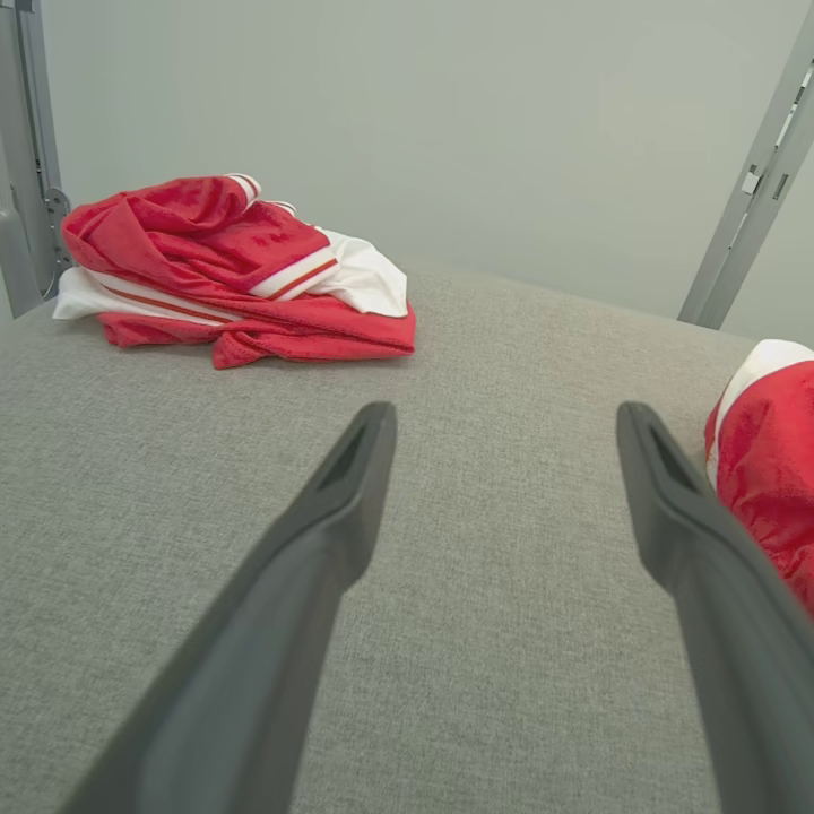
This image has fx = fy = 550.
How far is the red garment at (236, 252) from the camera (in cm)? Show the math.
True size ≈ 11.5 cm
Edge pixels: (232, 176), (244, 363)
Size in pixels = √((244 − 232)² + (363 − 176)²) = 187 px
Distance = focal length × true size ÷ size in pixels = 550 × 11.5 ÷ 187 = 33.8 cm
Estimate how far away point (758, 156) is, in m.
0.752
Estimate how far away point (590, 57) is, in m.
0.703
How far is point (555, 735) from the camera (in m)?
0.200
